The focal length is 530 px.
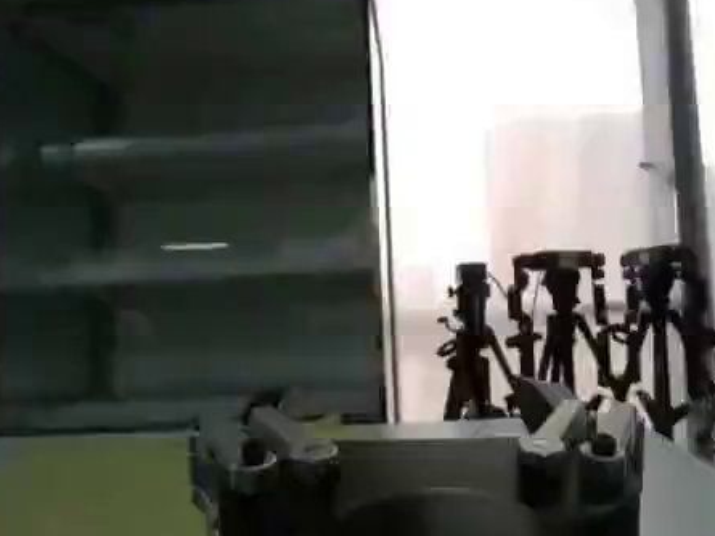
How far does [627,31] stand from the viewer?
1859 millimetres

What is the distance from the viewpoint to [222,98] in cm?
180.6

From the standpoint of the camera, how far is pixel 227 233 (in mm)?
1748

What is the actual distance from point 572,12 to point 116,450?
77.86 inches

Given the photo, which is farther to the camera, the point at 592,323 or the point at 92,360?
the point at 92,360

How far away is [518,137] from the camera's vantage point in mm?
1872

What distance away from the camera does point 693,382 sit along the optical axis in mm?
1320

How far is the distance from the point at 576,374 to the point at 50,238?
1.572 metres

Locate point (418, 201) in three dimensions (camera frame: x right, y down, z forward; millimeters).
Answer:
(217, -232, 1865)

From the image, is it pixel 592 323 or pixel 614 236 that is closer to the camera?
pixel 592 323

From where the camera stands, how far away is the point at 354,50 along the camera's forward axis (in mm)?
1710

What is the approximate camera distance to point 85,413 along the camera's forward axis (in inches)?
56.33

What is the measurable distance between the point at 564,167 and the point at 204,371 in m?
1.403

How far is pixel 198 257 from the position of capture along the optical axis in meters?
1.676

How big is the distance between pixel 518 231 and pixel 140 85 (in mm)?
1362

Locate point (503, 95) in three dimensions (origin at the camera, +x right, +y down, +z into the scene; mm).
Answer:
(526, -617, 1884)

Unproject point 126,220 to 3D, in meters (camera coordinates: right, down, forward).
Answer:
(-0.744, -0.152, 1.785)

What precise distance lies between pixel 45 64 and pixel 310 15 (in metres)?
0.766

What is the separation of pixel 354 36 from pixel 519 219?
819 mm

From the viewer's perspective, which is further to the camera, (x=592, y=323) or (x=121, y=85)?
(x=121, y=85)

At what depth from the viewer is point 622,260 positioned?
157.1 centimetres
